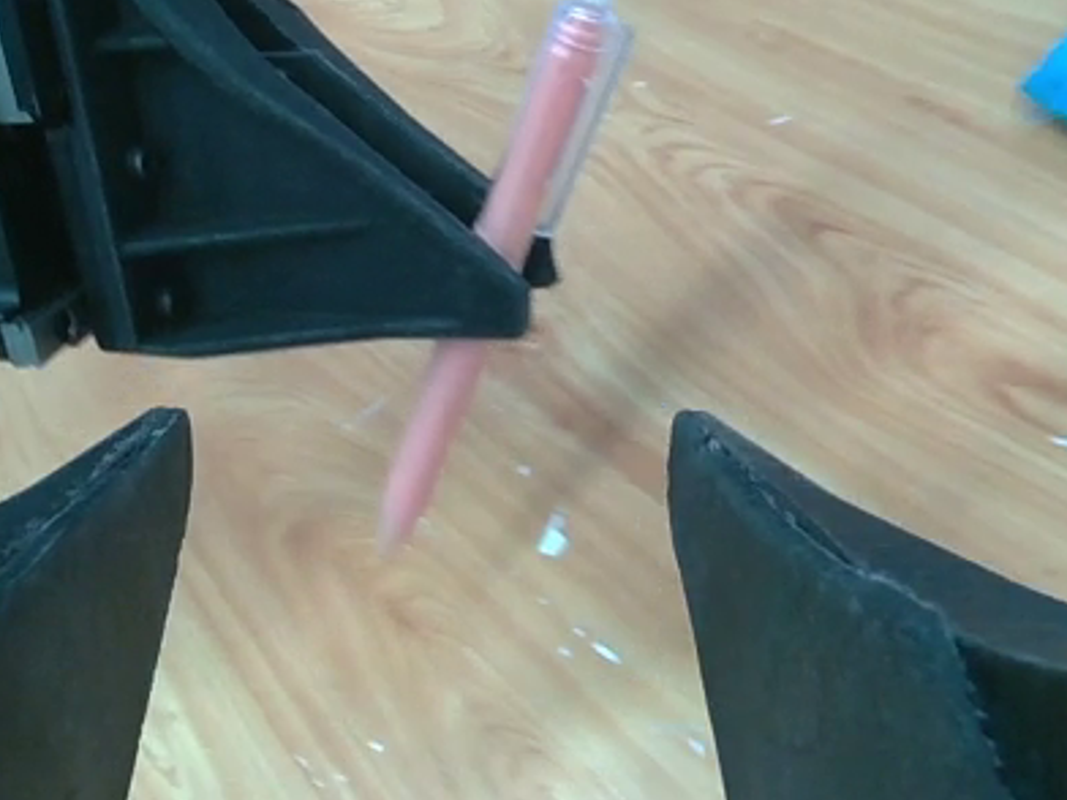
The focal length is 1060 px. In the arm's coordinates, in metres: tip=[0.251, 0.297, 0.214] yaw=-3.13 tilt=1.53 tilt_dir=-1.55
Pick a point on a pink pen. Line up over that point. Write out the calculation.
Pink pen: pixel (581, 66)
Going straight down, the gripper lands at: (644, 778)
Offset right in the image ≈ 0.033 m (measured in the arm's xy plane; from this camera angle, the point appears left of the landing spot)
Offset up in the image ≈ 0.070 m
Image right, in the arm's axes = (cos(yaw), sin(yaw)) = (cos(-3.13), sin(-3.13)) = (-1.000, -0.012)
Image up, in the arm's axes = (-sin(yaw), cos(yaw)) = (0.012, -1.000)
Move = offset right · image right + offset up · image up = 0.033 · (-1.000, -0.012) + 0.070 · (0.012, -1.000) = (-0.032, -0.070) m
Goal = tip + move = (0.251, 0.297) + (-0.032, -0.070) = (0.219, 0.227) m
Length of the move = √((-0.032)² + (-0.070)²) = 0.077 m
Lined up to begin with (within 0.02 m)? 0.077 ≥ 0.02, so no
